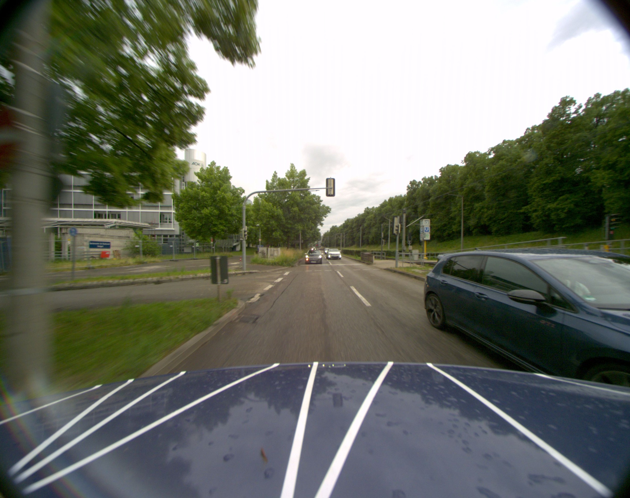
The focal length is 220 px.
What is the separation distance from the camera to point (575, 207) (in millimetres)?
25975

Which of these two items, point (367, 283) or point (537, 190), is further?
point (537, 190)

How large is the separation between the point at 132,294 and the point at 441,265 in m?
10.8

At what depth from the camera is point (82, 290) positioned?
956cm

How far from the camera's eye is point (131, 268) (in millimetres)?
15920

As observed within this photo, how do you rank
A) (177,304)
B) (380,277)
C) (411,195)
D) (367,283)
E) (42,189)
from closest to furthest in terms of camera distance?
1. (42,189)
2. (177,304)
3. (367,283)
4. (380,277)
5. (411,195)

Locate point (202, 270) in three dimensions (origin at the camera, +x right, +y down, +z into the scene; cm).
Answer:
(-738, 121, 1439)

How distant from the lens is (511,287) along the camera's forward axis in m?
4.00

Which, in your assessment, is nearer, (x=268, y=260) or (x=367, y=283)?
(x=367, y=283)

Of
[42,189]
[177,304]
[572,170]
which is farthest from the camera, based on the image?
[572,170]

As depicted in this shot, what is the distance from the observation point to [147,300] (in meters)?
7.58

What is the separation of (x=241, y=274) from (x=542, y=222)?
38.1 metres

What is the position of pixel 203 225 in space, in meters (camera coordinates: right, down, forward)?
(-16.82, -3.85, 32.94)

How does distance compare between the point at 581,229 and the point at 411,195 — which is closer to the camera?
the point at 581,229

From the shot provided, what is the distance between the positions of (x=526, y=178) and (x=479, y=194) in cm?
672

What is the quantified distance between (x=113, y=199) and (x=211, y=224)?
1347 inches

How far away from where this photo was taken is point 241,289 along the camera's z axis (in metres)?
9.33

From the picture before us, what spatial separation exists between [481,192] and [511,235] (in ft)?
32.3

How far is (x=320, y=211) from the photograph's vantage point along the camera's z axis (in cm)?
2873

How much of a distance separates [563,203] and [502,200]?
979cm

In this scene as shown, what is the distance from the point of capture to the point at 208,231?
104 ft

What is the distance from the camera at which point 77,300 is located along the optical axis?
7.77 metres

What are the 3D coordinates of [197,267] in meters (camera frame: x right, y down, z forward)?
(-9.13, 1.25, 17.05)
